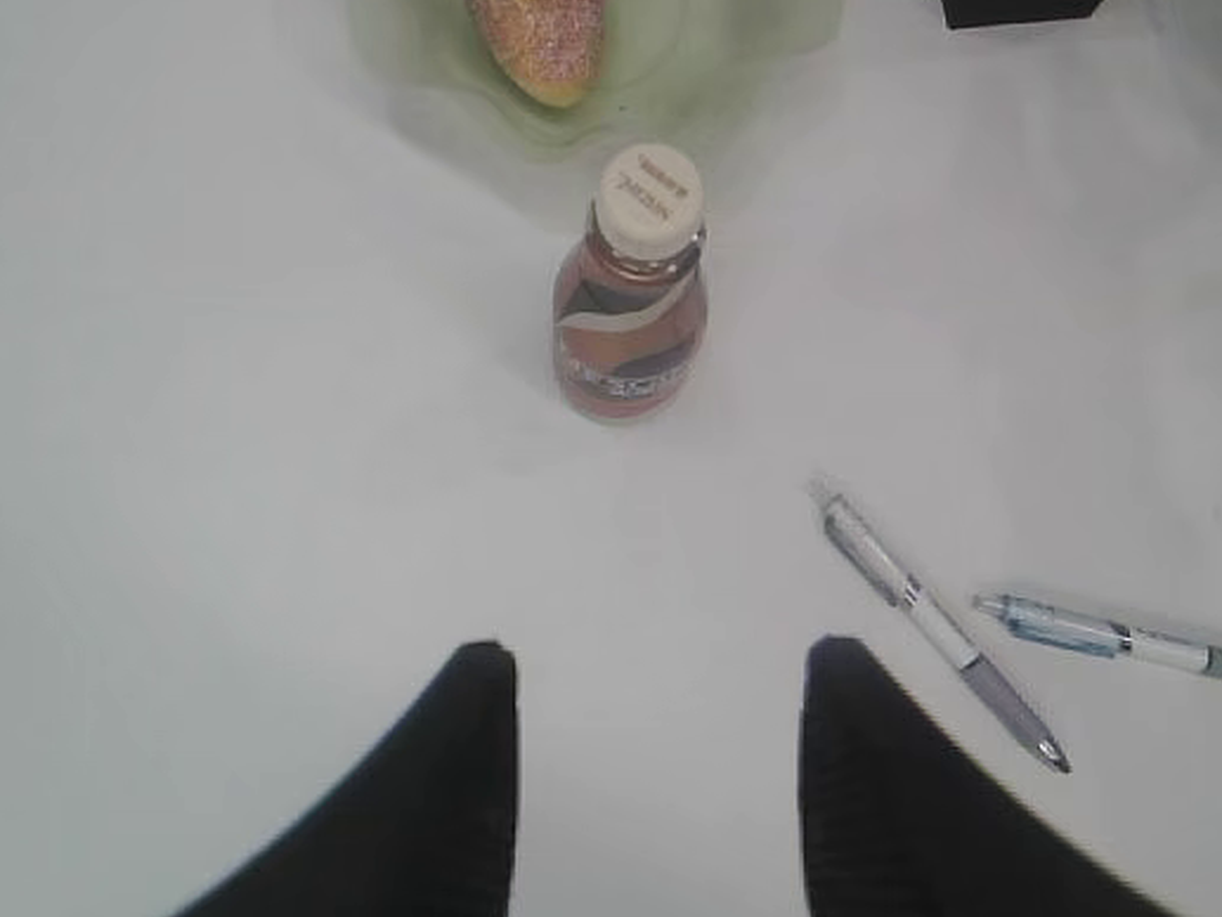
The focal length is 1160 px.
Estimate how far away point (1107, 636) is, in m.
0.475
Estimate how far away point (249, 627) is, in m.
0.453
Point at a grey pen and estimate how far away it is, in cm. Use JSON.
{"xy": [845, 525], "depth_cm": 47.5}
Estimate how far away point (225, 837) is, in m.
0.434
